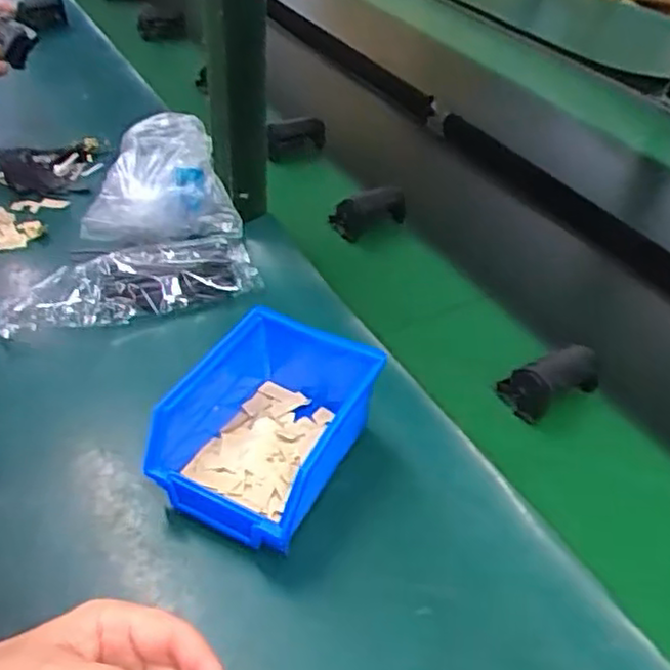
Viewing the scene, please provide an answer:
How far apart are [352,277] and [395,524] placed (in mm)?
274

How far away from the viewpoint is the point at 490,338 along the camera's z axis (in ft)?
2.024

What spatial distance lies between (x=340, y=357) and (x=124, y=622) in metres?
0.240

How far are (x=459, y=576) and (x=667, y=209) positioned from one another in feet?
1.973

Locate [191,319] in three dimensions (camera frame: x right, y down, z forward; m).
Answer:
(-0.128, -0.014, 0.636)

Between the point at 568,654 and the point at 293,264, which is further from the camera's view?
the point at 293,264

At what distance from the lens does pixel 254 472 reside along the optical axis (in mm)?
486

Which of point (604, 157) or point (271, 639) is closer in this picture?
point (271, 639)

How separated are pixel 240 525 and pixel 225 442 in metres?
0.078

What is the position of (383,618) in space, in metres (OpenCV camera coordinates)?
(0.030, 0.172, 0.436)

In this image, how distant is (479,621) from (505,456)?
0.157 metres

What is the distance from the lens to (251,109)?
641mm

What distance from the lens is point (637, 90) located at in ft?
3.405

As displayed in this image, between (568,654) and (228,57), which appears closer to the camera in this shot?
(568,654)

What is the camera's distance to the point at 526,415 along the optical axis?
21.71 inches

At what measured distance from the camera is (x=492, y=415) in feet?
1.878

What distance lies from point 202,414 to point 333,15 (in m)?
1.036

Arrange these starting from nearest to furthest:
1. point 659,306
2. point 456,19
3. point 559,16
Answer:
1. point 659,306
2. point 456,19
3. point 559,16

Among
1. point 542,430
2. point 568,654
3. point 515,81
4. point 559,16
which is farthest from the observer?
point 559,16

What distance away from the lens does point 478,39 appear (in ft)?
3.966

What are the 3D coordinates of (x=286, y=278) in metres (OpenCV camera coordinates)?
(-0.046, -0.053, 0.673)

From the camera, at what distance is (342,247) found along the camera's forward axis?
28.53 inches

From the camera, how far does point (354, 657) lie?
0.420 meters
